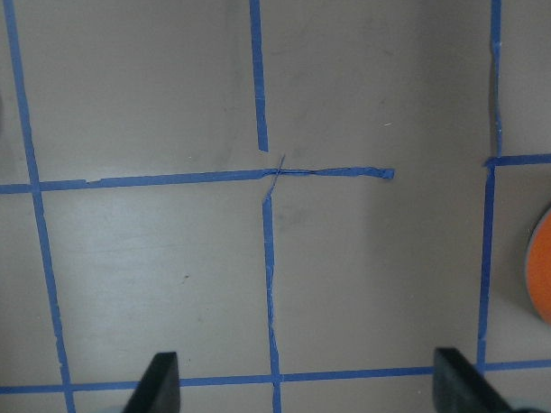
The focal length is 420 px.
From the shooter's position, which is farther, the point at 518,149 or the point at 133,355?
the point at 133,355

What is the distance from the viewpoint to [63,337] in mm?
467

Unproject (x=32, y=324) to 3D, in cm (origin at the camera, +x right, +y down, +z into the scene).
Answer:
(-27.2, 13.2, 46.5)

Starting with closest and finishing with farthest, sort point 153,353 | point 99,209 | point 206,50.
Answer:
point 206,50 < point 99,209 < point 153,353

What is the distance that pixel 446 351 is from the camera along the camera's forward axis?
0.457ft

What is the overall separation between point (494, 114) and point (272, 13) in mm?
246

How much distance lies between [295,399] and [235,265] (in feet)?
0.572

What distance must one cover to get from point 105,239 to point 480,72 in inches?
16.67

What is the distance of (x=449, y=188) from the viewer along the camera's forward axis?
44.0 cm

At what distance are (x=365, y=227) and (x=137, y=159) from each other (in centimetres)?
25.0

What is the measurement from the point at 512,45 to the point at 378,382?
385 millimetres

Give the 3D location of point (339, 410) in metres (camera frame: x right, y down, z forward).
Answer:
(0.074, 0.237, 0.484)

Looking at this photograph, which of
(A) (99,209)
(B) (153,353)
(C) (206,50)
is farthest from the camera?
(B) (153,353)

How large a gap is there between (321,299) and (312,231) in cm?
7.8

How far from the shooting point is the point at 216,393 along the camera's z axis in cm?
48.0

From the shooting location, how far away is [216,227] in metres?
0.446

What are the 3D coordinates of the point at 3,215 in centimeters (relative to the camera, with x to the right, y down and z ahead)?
(-29.1, 1.0, 44.3)

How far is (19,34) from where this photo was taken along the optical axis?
412 millimetres

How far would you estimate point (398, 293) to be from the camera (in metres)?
0.460

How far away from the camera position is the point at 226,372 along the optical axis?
47.5 cm

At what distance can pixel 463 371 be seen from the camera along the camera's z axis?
12.7cm

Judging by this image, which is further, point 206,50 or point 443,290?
point 443,290

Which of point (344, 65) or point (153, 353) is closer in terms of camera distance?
point (344, 65)
